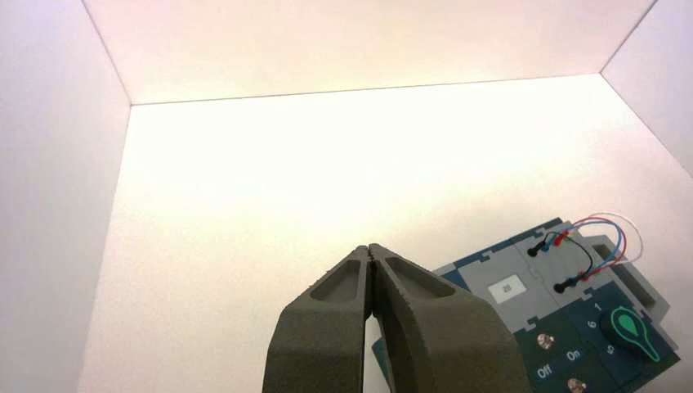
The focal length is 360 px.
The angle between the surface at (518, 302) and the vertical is 89°.
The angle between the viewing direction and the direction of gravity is 35°.
